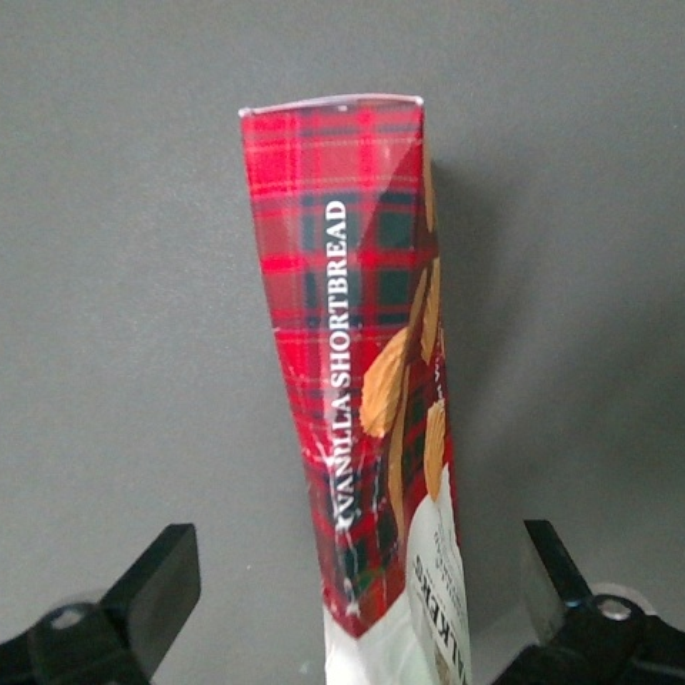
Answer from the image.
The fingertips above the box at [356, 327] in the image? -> no
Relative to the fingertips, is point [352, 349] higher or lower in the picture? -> higher
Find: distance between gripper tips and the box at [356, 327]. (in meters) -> ~0.075 meters
